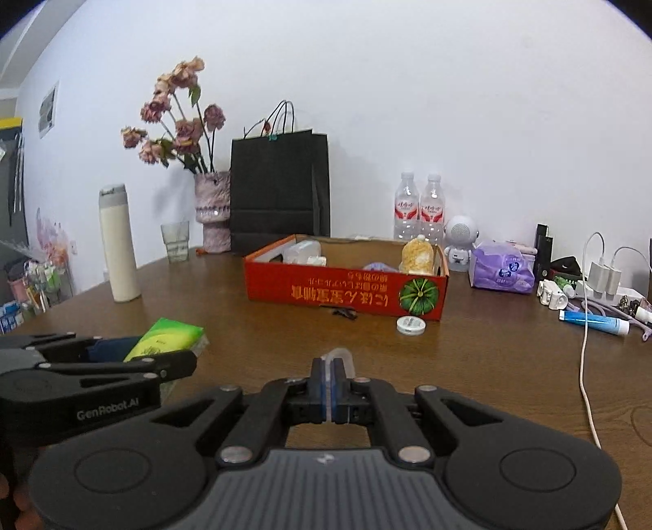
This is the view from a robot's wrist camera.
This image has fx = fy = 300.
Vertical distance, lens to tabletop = 0.201 m
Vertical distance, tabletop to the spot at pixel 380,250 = 0.048 m
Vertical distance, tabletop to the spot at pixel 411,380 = 0.000 m
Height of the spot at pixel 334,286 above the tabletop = 0.041 m
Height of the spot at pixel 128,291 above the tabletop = 0.019 m
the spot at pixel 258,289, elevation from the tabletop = 0.022 m
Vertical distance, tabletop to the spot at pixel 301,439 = 0.000 m
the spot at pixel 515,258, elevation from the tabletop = 0.067 m
